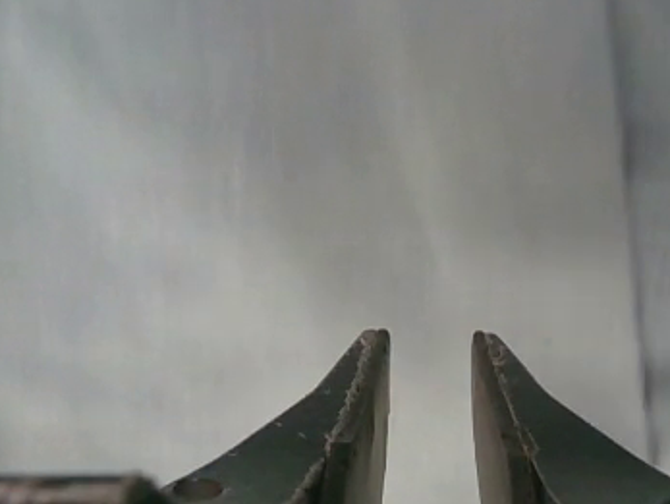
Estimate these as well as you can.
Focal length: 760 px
Tell me the distance from the viewpoint to the spot at pixel [342, 371].
12.4 cm

Not the pixel distance, the real one: how far is the spot at pixel [111, 84] from the spot at pixel [248, 109]?
3.5 cm

depth of the spot at pixel [248, 109]
18.3 cm

Does the camera see the spot at pixel [70, 311] at a greater distance than the spot at pixel [111, 84]? Reply YES or NO.
YES

Depth to the spot at pixel [238, 192], please.
19.2 cm

How far off is the spot at pixel [423, 111] from whoever took this picture?
17.1 cm

What's the z-distance of the spot at pixel [661, 271] from the camera?
16.8 cm

